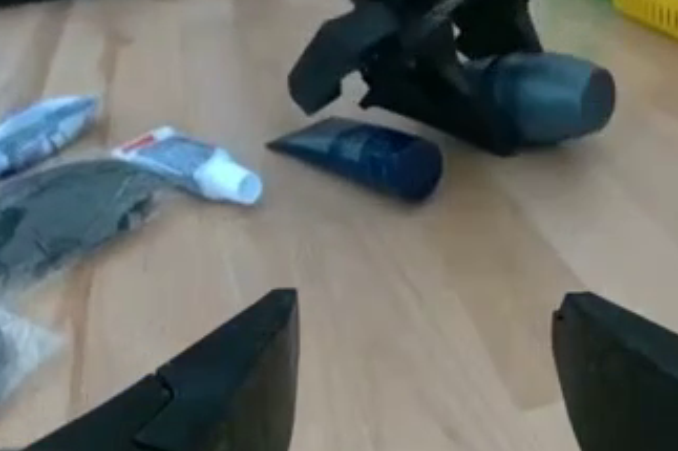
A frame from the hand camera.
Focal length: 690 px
**Turn this picture upside down. Is the dark grey oblong bottle located at (555, 99) then on the left or right of the dark blue tube located at (355, 160)?
A) right B) left**
B

**Which side edge of the image is the dark blue tube located at (355, 160) not nearer to than the dark grey oblong bottle located at (555, 99), left or right?
A) right B) left**
A

**From the camera's perspective, if the gripper moves sideways to knock the white tube located at (183, 166) aside, is the gripper side farthest from the white tube located at (183, 166) its right or left?
A) left B) right**
B

